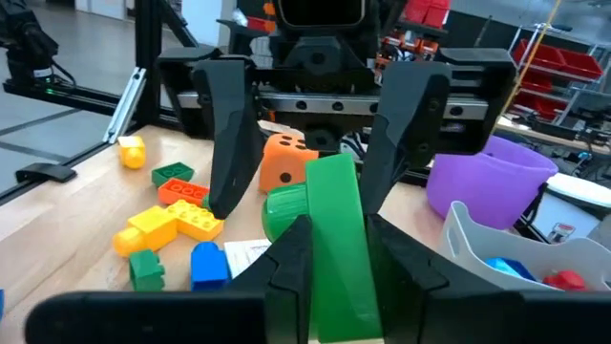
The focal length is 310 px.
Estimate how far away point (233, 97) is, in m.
0.151
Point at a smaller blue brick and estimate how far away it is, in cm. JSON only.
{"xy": [211, 275], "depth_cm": 27.6}
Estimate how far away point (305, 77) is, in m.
0.170
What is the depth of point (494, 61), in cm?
13.7
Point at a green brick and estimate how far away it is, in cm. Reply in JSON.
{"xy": [179, 171], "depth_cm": 43.9}
